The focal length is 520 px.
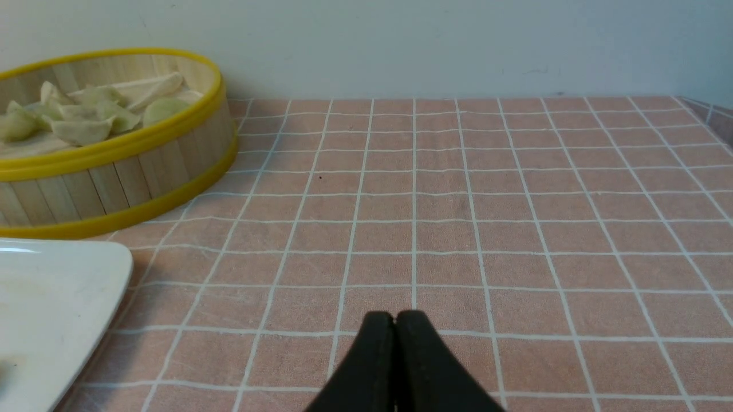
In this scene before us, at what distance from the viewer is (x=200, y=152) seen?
1.476 ft

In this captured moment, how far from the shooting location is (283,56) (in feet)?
1.944

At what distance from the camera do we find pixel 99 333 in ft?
0.996

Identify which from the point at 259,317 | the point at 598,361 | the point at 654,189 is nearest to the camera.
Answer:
the point at 598,361

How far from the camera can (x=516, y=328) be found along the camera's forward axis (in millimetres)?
316

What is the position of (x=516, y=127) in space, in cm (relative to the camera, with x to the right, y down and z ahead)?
(14.3, -9.0, 53.6)

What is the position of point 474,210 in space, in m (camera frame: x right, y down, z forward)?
(0.078, -0.004, 0.419)

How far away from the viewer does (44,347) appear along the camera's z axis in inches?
12.45

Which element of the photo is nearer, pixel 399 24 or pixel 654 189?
pixel 654 189

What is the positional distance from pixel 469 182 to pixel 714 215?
0.617ft

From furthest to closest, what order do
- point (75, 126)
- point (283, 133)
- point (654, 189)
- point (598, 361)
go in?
point (283, 133) > point (75, 126) > point (654, 189) > point (598, 361)

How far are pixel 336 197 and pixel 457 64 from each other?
0.240 metres

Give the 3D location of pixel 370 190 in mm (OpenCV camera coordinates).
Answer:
(-6, -21, 451)

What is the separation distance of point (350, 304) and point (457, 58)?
34.9 centimetres

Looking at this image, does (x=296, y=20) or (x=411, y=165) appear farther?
(x=296, y=20)

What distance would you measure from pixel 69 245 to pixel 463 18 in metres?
0.427

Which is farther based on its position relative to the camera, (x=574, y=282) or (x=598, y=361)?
(x=574, y=282)

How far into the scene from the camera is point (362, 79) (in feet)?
1.969

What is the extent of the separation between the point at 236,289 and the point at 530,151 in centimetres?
30.0

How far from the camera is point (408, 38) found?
569mm

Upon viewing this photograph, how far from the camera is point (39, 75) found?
1.817ft

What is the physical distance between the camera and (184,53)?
565 mm

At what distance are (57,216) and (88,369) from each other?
0.150 meters
